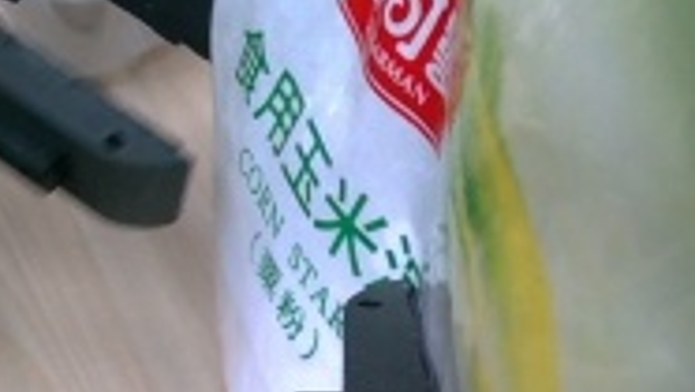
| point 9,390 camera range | 24 cm. |
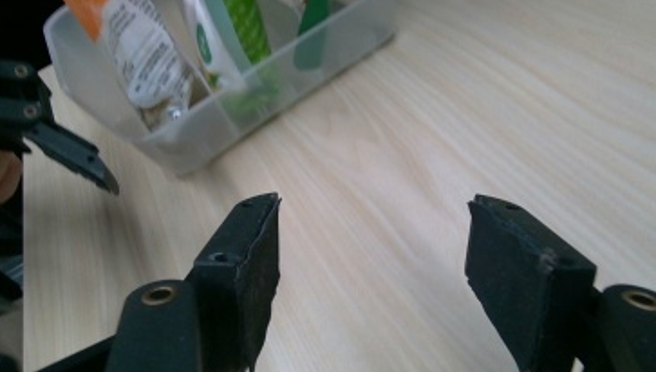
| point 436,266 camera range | 20 cm. |
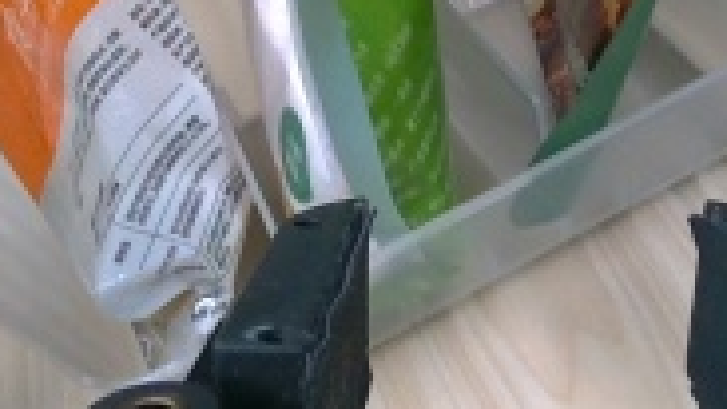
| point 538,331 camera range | 25 cm. |
